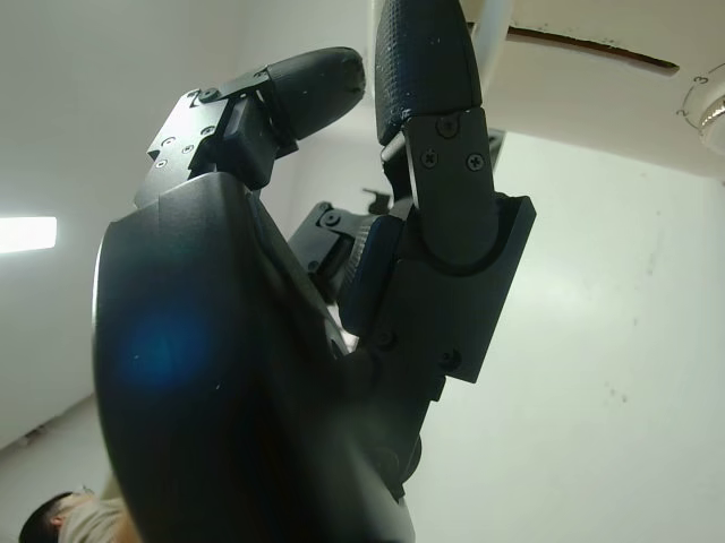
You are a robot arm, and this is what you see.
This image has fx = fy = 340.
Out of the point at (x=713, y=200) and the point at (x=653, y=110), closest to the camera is the point at (x=653, y=110).
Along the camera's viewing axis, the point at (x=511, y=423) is 305 mm out.
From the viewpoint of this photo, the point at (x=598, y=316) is 217 mm away.
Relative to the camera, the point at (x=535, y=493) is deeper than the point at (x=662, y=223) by 59 mm.
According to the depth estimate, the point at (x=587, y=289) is 237 mm from the camera.
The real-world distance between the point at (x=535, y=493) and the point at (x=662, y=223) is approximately 201 mm.
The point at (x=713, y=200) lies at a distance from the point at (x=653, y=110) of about 85 mm.
